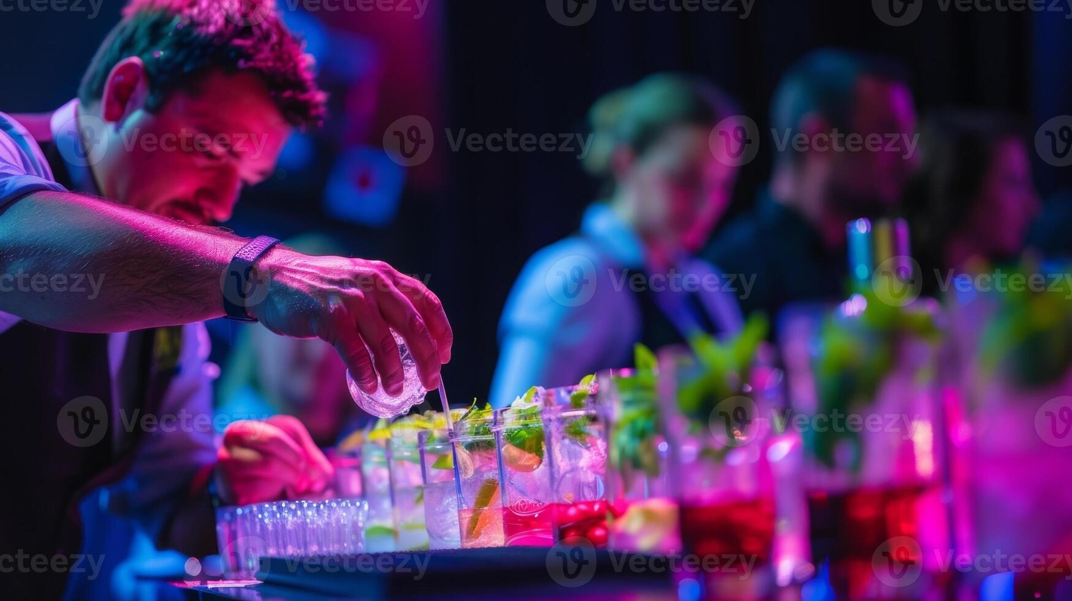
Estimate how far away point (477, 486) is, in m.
2.173
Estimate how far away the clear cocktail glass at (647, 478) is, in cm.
201.4
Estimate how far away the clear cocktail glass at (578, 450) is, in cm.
213.6
